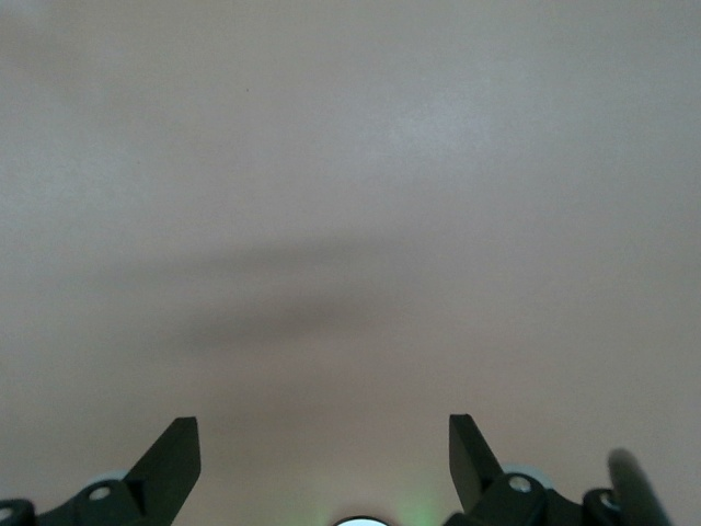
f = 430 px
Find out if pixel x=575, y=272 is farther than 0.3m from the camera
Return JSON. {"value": true}
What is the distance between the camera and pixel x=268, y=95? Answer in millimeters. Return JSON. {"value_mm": 581}
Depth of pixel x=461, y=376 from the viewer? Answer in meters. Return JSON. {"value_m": 0.653}
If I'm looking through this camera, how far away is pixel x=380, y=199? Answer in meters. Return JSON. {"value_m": 0.604}
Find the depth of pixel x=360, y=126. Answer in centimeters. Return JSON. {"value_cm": 58.5}
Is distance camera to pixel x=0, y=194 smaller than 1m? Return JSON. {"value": true}
